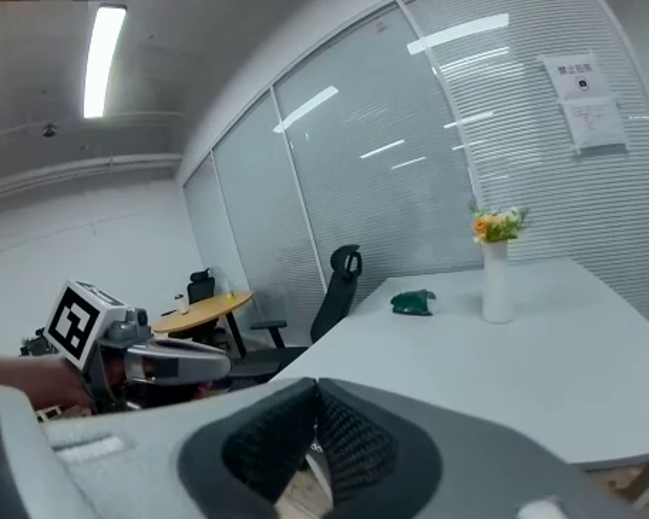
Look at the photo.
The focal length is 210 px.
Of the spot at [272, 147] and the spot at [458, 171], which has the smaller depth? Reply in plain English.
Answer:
That's the spot at [458, 171].
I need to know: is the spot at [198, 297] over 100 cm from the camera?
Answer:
yes
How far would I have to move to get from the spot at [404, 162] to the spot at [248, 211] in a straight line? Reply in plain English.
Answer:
approx 146 cm
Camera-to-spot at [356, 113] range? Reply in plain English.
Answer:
I'd estimate 118 cm.
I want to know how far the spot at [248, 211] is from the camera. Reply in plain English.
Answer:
The spot at [248, 211] sits about 197 cm away.
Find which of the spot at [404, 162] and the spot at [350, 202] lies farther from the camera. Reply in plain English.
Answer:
The spot at [350, 202] is further away.
